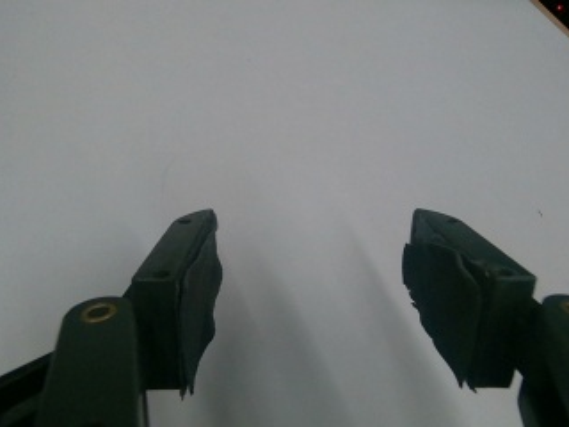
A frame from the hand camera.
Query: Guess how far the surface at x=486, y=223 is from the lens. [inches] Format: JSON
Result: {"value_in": 7.5}
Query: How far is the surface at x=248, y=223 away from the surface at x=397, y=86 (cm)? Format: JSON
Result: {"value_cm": 13.8}
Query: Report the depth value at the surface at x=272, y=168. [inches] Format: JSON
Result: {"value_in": 6.3}
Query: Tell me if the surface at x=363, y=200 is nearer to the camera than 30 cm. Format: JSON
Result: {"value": true}
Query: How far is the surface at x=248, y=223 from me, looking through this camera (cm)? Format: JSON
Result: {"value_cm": 14.3}
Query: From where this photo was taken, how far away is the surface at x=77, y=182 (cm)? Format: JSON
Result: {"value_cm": 12.7}
